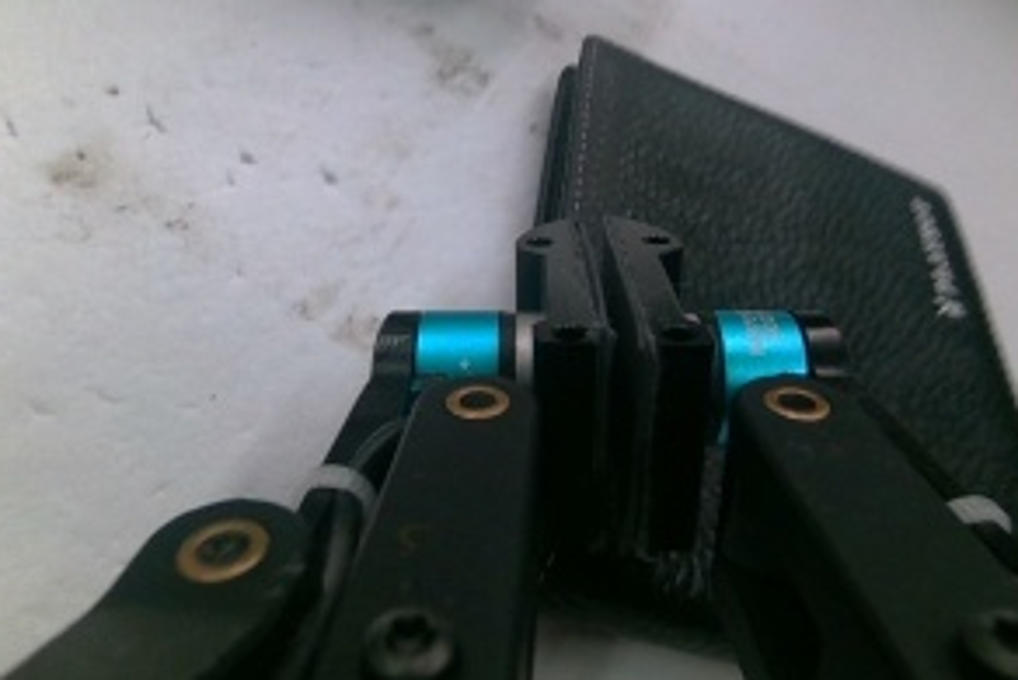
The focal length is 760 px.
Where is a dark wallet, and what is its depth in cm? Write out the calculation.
Location: (814, 231)
Endpoints: (557, 91), (1002, 374)
Apparent size = sqrt((1002 - 557)^2 + (374 - 91)^2) = 527 px
Real size: about 10.6 cm
Distance = focal length * real size / apparent size = 760 * 10.6 / 527 = 15.3 cm
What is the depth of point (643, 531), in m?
0.083
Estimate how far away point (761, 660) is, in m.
0.070
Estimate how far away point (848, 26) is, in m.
0.235
